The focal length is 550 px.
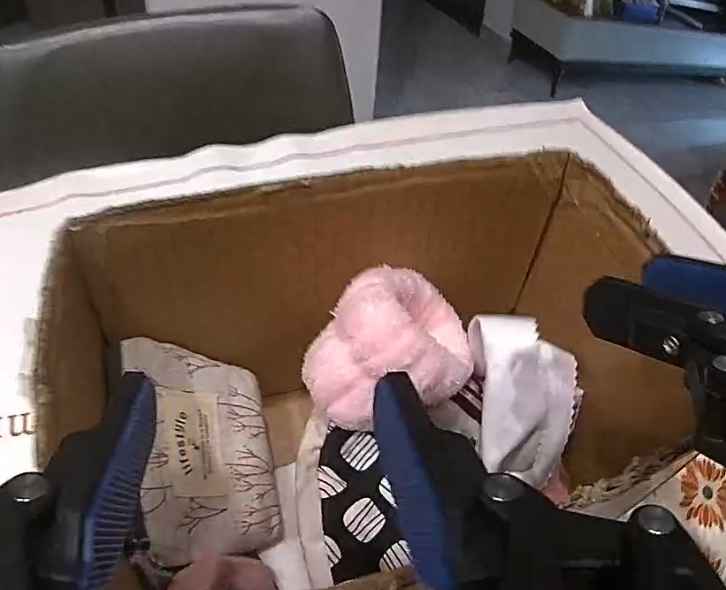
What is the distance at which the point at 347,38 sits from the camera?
1.299 metres

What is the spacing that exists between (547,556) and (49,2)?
153.0cm

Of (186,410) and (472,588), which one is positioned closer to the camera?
(472,588)

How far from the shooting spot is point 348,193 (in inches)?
8.45

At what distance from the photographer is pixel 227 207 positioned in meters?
0.200

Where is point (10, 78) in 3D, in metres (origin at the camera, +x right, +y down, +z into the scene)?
(-0.323, -0.201, 0.399)

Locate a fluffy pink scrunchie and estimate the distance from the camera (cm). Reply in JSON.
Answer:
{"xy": [382, 345], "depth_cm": 20.0}

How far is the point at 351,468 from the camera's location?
0.732 ft

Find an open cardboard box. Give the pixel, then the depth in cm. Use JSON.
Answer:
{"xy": [298, 248], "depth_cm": 22.5}

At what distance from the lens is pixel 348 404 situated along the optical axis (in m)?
0.209

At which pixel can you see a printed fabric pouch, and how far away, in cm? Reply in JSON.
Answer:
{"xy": [205, 451], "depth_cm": 22.6}

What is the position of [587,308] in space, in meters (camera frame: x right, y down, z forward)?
(0.069, 0.005, 0.158)

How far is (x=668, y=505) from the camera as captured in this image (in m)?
0.284

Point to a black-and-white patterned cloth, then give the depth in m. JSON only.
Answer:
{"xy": [360, 495], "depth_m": 0.216}

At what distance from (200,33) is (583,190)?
0.387 m

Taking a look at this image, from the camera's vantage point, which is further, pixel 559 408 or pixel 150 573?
pixel 559 408

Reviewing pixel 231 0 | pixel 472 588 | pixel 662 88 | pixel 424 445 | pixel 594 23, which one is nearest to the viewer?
pixel 472 588

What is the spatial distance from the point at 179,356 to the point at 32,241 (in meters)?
0.235

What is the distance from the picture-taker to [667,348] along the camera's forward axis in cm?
12.6

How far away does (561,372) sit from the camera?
0.754ft

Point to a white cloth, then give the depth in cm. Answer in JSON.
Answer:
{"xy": [519, 416], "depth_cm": 22.2}

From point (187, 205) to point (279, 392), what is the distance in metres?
0.140
